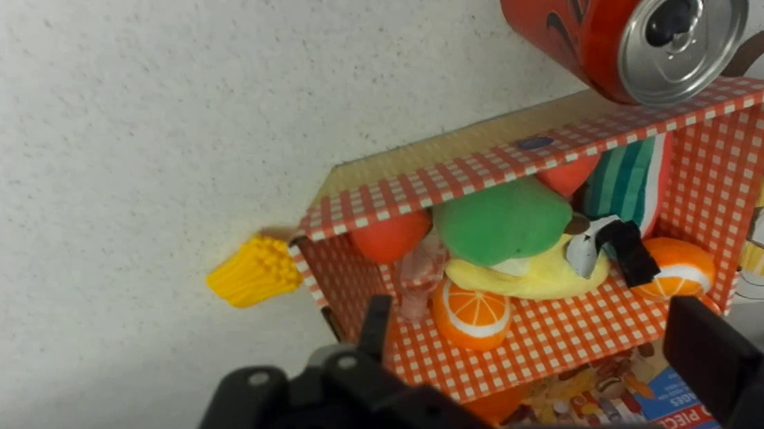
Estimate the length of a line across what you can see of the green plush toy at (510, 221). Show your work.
Physical span ≈ 7.6 cm
Opposite edges: (444, 243), (566, 203)
Span in the image = √((566 - 444)² + (243 - 203)²) = 128 px
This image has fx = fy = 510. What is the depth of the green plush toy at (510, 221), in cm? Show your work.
Distance = focal length · physical span / span in the image = 510 · 7.6 / 128 = 30.3 cm
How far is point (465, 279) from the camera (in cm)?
34.2
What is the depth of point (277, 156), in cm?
30.9
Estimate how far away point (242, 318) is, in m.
0.378
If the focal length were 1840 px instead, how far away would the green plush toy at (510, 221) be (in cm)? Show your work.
Distance = focal length · physical span / span in the image = 1840 · 7.6 / 128 = 109.2 cm
